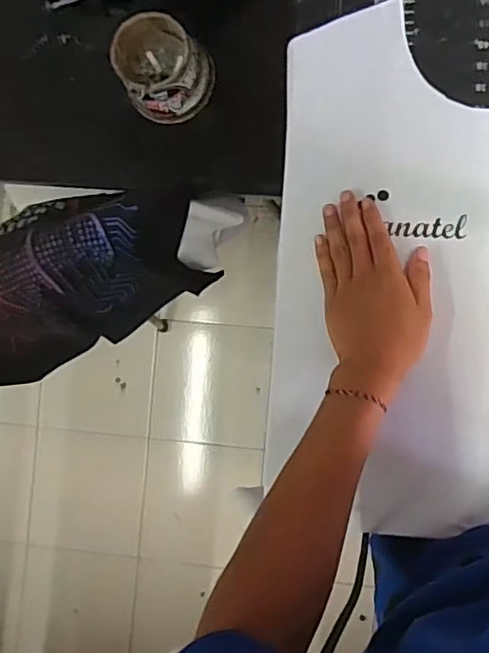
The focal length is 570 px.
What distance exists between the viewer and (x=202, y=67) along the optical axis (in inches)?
26.39

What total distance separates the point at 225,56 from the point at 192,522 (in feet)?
4.237

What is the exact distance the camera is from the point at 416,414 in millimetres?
512

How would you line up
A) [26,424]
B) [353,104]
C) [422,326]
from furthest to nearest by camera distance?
[26,424], [353,104], [422,326]

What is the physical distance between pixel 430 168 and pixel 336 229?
0.347 ft

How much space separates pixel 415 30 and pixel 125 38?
1.091 ft

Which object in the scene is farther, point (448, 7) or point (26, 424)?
point (26, 424)

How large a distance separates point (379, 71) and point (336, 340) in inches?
10.19

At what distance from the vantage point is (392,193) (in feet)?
1.712

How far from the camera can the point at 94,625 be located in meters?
1.744

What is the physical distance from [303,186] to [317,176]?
0.051ft

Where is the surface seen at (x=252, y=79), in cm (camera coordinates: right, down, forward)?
(1.7, -28.3, 66.8)

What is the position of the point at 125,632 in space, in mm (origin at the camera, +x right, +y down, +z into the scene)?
(-308, 856, 1693)

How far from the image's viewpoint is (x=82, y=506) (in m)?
1.768

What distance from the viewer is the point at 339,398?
47.5cm

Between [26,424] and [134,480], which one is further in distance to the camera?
[26,424]

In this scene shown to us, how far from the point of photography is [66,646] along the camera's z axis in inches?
70.32

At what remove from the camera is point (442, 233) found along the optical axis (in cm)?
50.9

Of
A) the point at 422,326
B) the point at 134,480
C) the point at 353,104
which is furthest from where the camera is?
the point at 134,480

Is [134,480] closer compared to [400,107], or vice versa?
[400,107]

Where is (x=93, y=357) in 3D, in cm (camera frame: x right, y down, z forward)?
(-38.1, 8.5, 166.1)

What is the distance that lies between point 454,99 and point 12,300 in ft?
1.611

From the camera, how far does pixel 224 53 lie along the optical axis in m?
0.674
